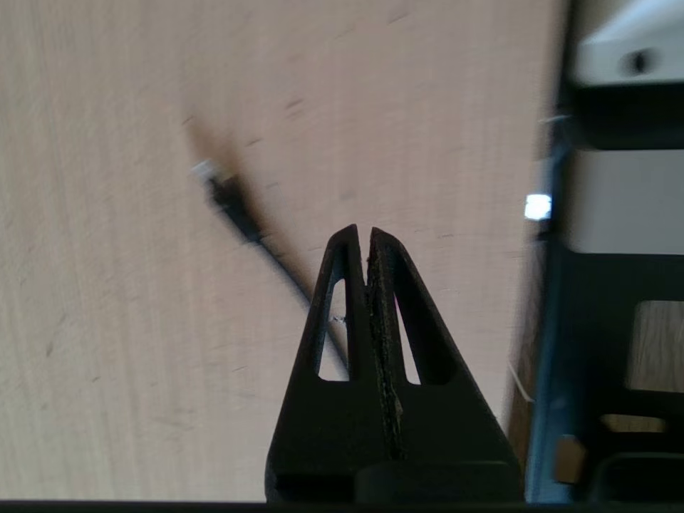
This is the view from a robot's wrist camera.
In the real scene, the spot at (492, 206) and the spot at (34, 382) are separated by 0.258m, point to point.
From the look of it, the spot at (200, 164) is 0.210m from the camera.
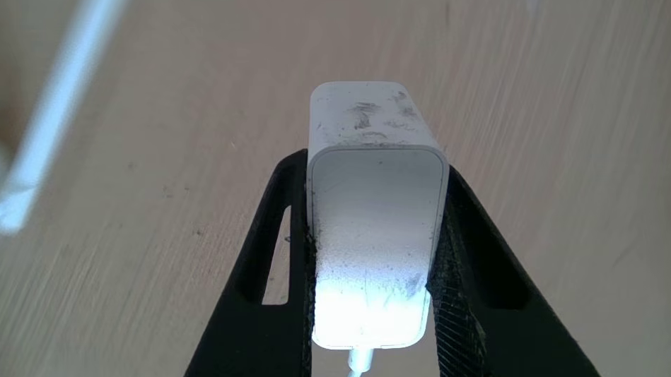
In the real scene, the spot at (228, 10) and the spot at (65, 86) are separated by 0.112m, point to point.
From the look of it, the spot at (96, 236) is 0.280m from the camera.
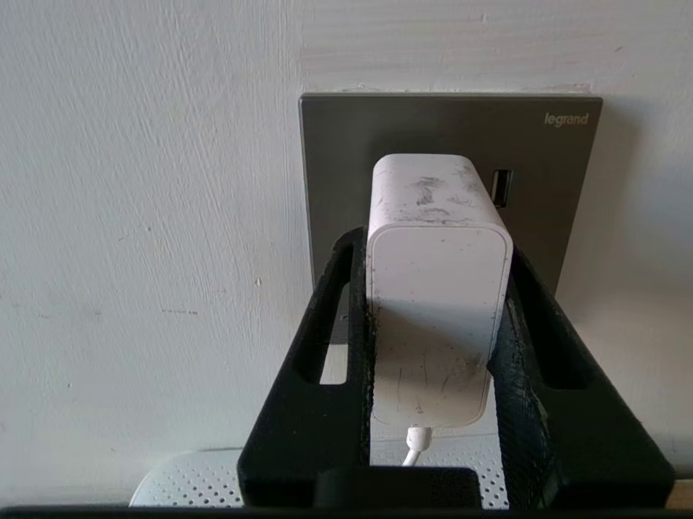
In the real scene, the spot at (657, 366) and the spot at (181, 203) are separated by 0.200m, point to point.
From the look of it, the spot at (181, 203) is 0.160m from the camera.
